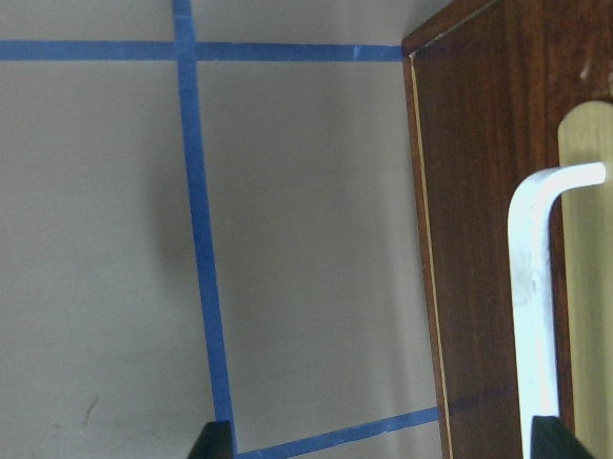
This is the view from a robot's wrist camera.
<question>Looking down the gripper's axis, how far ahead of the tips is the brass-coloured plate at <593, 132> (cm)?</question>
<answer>2.0cm</answer>
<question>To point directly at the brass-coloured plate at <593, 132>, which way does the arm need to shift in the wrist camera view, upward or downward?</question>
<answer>up</answer>
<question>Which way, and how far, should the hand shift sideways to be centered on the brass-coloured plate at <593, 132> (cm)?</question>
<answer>right by 7.5cm</answer>
